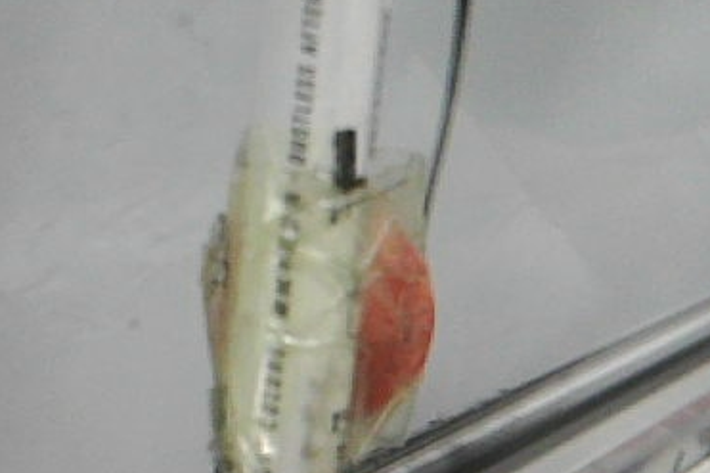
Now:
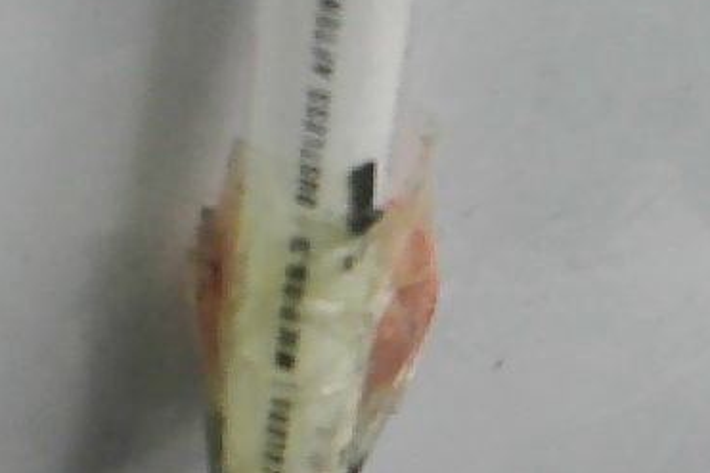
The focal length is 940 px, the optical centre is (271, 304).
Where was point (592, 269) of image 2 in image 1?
[195, 237]
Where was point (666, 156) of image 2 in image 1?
[219, 145]
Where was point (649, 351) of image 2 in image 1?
hidden
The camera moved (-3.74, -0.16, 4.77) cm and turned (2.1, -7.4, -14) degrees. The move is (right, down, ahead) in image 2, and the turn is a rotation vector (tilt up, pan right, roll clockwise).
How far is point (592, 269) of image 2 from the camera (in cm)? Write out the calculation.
Match in image 1: (195, 237)
Lens distortion: small
Corrected for the turn = (195, 237) rotated by (-2.1, 7.4, 14) degrees = (330, 270)
Disparity in x = 330 - 592 = -262 px
Pixels from centre = 330 - 271 = 59 px
Depth = (focal length × move right - pixels from centre × move ahead) / disparity = (940 × (-3.74) - 59 × 4.77) / (-262) = (-3515.6 - 281.43) / (-262) = -3797.03 / (-262) = 14.5 cm
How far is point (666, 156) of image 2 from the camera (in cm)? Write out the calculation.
Match in image 1: (219, 145)
Lens distortion: small
Corrected for the turn = (219, 145) rotated by (-2.1, 7.4, 14) degrees = (375, 186)
Disparity in x = 375 - 666 = -291 px
Pixels from centre = 375 - 271 = 104 px
Depth = (focal length × move right - pixels from centre × move ahead) / disparity = (940 × (-3.74) - 104 × 4.77) / (-291) = (-3515.6 - 496.08) / (-291) = -4011.68 / (-291) = 13.8 cm
